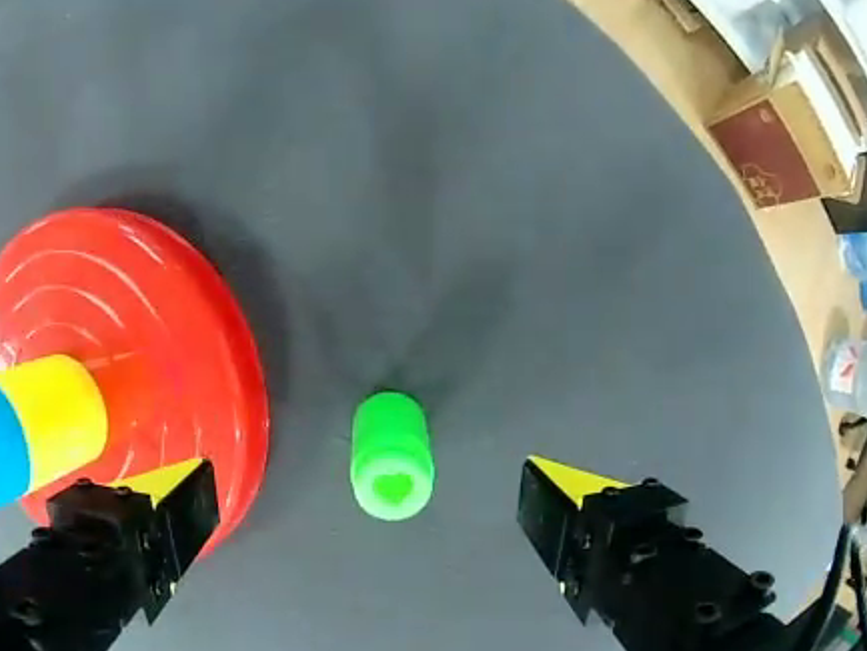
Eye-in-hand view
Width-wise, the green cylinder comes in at 0.9 inches.
